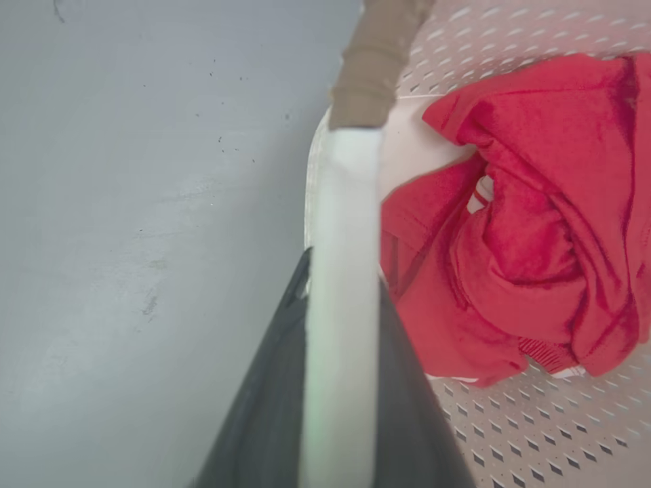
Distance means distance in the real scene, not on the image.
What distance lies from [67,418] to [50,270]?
0.498 feet

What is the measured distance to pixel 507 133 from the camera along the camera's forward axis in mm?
183

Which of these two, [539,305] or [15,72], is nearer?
[539,305]

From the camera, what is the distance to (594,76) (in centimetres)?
18.0

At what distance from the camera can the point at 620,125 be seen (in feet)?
0.582

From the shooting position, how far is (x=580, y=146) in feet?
0.590

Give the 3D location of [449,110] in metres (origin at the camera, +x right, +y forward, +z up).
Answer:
(0.079, 0.204, 0.085)

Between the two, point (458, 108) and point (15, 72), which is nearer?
point (458, 108)

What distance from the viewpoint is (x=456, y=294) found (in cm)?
20.6

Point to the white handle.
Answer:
(346, 190)

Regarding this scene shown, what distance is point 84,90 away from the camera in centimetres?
29.6

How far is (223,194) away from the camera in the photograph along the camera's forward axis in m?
0.324

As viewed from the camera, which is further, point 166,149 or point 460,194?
point 166,149

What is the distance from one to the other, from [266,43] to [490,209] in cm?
26.1

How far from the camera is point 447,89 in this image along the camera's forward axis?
21.1 centimetres

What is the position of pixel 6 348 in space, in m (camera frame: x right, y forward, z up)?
(-0.305, 0.321, -0.100)

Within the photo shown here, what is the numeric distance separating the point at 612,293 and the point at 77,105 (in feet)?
1.438

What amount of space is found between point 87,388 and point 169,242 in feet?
0.557
